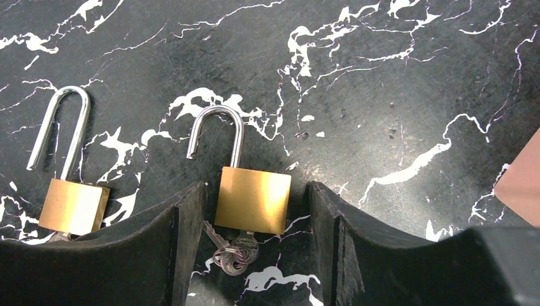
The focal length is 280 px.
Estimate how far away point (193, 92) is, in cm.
16.1
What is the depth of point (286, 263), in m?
0.150
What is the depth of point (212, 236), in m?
0.151
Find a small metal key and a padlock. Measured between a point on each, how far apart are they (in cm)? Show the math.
Small metal key: pixel (233, 268), depth ≈ 14.9 cm
Padlock: pixel (253, 190), depth ≈ 14.2 cm
Difference across the image ≈ 4.4 cm
Depth difference = 14.9 - 14.2 = 0.7 cm
Total distance = sqrt(difference across the image^2 + depth difference^2) = sqrt(4.4^2 + 0.7^2) = 4.5 cm
